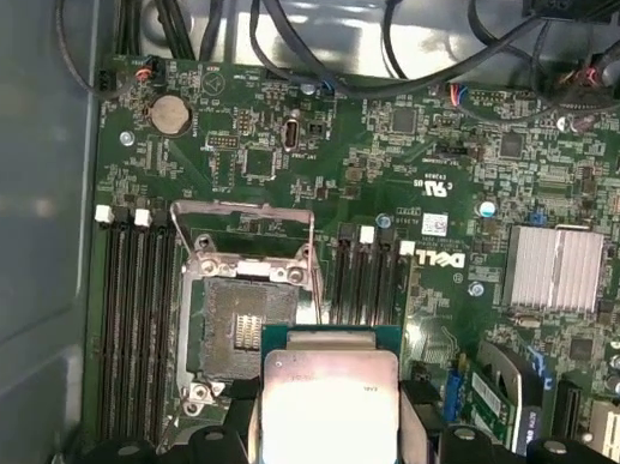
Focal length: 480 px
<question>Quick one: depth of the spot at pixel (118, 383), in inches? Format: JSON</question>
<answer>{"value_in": 10.6}</answer>
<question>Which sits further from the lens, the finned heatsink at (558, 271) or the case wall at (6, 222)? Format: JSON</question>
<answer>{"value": "finned heatsink"}</answer>
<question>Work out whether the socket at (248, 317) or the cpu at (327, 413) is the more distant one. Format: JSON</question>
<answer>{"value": "socket"}</answer>
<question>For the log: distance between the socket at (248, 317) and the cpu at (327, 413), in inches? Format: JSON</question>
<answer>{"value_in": 4.8}</answer>
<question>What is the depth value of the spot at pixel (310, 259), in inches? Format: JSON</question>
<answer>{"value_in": 9.9}</answer>
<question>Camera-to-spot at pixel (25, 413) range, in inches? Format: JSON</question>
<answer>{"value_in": 8.8}</answer>
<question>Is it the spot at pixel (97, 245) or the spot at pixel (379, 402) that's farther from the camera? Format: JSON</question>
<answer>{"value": "spot at pixel (97, 245)"}</answer>
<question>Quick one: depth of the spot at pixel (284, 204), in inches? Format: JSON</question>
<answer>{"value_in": 10.1}</answer>
